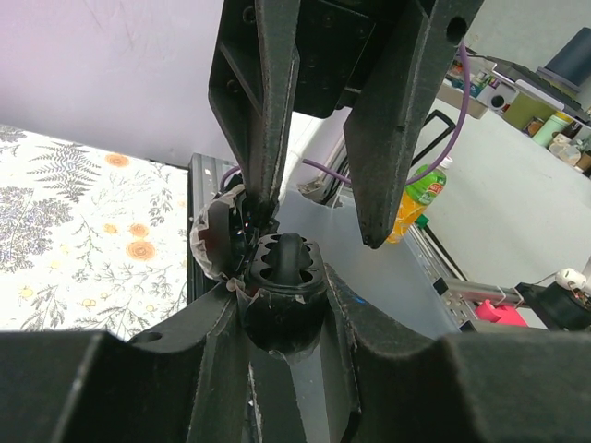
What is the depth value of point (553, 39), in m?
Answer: 2.364
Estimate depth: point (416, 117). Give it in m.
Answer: 0.126
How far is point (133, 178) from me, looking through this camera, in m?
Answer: 0.611
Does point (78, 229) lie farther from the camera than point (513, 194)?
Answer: no
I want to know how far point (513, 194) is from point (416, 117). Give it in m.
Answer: 2.378
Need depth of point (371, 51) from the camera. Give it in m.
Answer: 0.164
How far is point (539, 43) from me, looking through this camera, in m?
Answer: 2.435
